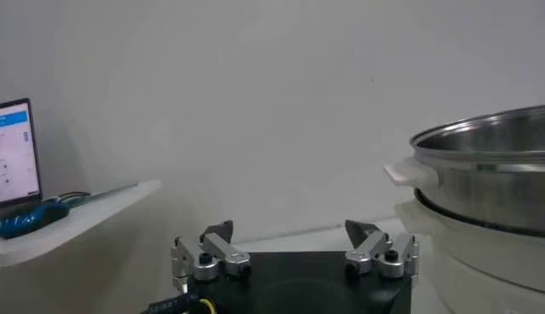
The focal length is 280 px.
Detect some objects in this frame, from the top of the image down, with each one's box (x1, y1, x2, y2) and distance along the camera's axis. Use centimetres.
laptop: [0, 98, 42, 218], 64.4 cm
stainless steel pot: [385, 106, 545, 236], 24.9 cm
white electric cooker: [395, 199, 545, 314], 29.8 cm

